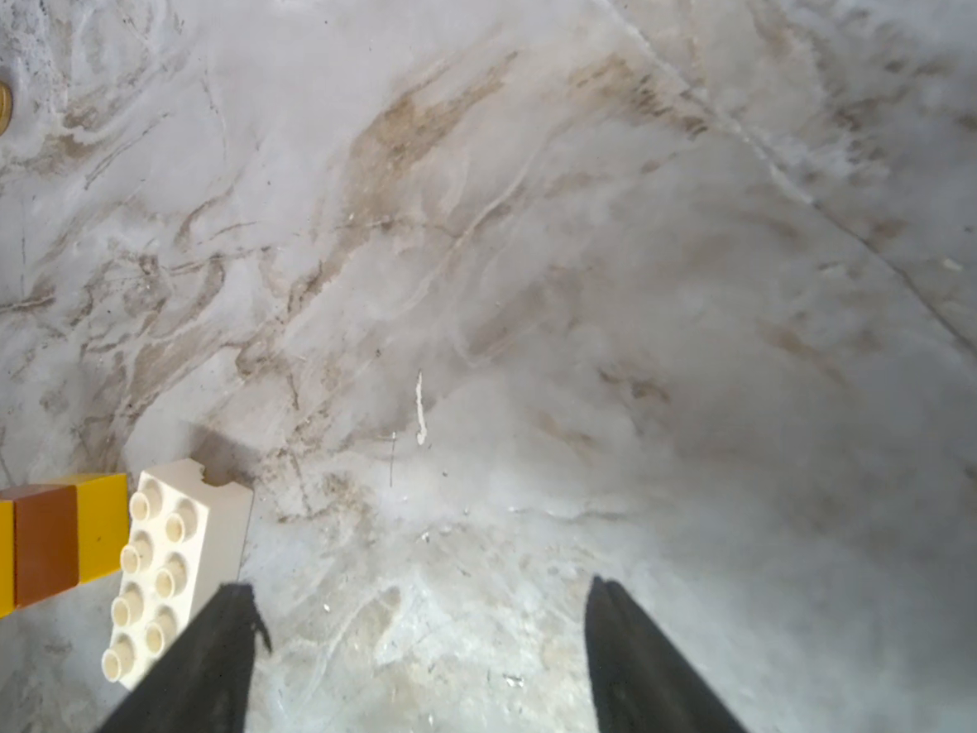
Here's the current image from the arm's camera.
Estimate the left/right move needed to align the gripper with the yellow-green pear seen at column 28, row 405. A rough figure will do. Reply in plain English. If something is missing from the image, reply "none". none
